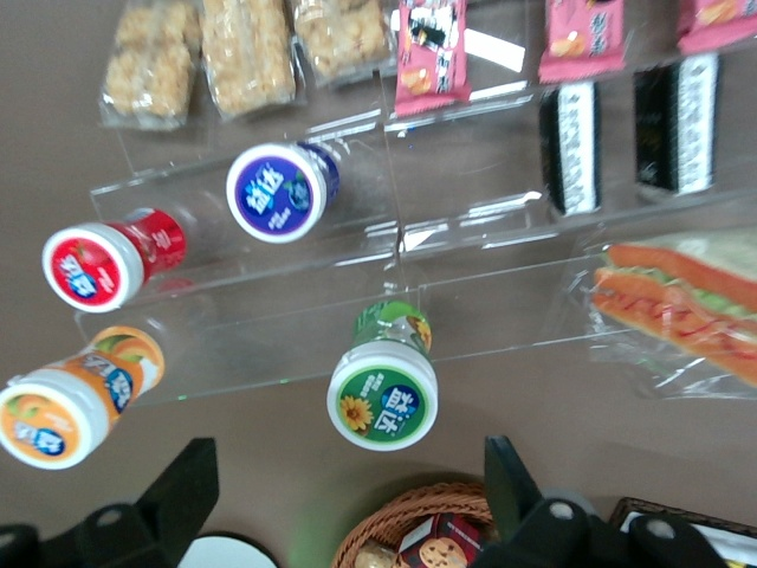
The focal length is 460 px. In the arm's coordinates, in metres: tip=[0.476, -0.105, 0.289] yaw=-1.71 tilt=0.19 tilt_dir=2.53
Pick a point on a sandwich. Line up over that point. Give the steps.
Sandwich: pixel (681, 289)
Going straight down, the gripper lands at: (377, 348)
Error right in the picture ≈ 0.149 m
Error up in the picture ≈ 0.026 m
Picture right, in the arm's axes = (cos(yaw), sin(yaw)) = (cos(-1.71), sin(-1.71)) = (-0.139, -0.990)
Picture up, in the arm's axes = (-sin(yaw), cos(yaw)) = (0.990, -0.139)
Move = error right × picture right + error up × picture up = 0.149 × (-0.139, -0.990) + 0.026 × (0.990, -0.139) = (0.005, -0.151) m
Target = tip + move = (0.476, -0.105) + (0.005, -0.151) = (0.481, -0.256) m
Distance to move = √(0.005² + (-0.151)²) = 0.151 m
Lined up already (within 0.02 m)? 0.151 ≥ 0.02, so no
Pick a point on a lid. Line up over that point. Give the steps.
Lid: pixel (277, 189)
Going straight down, the gripper lands at: (377, 348)
Error right in the picture ≈ -0.060 m
Error up in the picture ≈ 0.073 m
Picture right, in the arm's axes = (cos(yaw), sin(yaw)) = (cos(-1.71), sin(-1.71)) = (-0.139, -0.990)
Picture up, in the arm's axes = (-sin(yaw), cos(yaw)) = (0.990, -0.139)
Move = error right × picture right + error up × picture up = -0.060 × (-0.139, -0.990) + 0.073 × (0.990, -0.139) = (0.081, 0.049) m
Target = tip + move = (0.476, -0.105) + (0.081, 0.049) = (0.557, -0.056) m
Distance to move = √(0.081² + 0.049²) = 0.095 m
Lined up already (within 0.02 m)? 0.095 ≥ 0.02, so no
